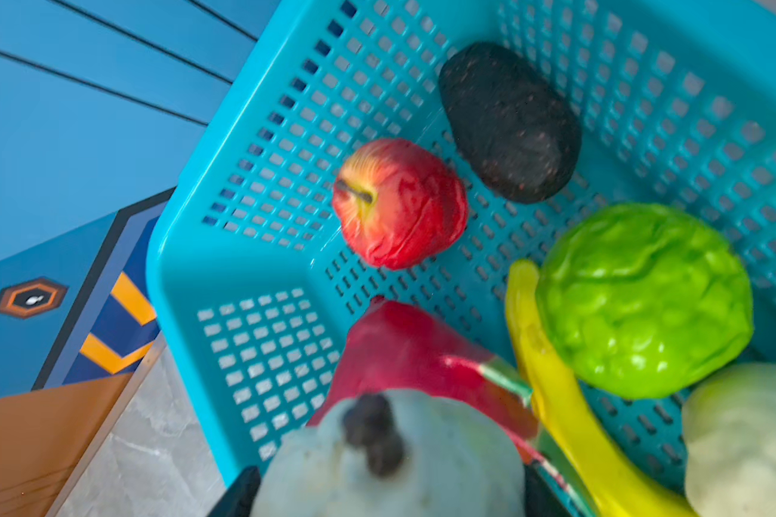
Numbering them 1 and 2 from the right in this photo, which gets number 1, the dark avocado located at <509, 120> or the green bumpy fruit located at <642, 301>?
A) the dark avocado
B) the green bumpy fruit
B
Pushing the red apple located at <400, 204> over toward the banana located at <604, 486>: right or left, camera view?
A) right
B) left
A
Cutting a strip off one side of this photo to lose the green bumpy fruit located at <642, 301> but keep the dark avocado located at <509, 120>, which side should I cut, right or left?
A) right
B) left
A
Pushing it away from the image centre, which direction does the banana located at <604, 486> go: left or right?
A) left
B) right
B
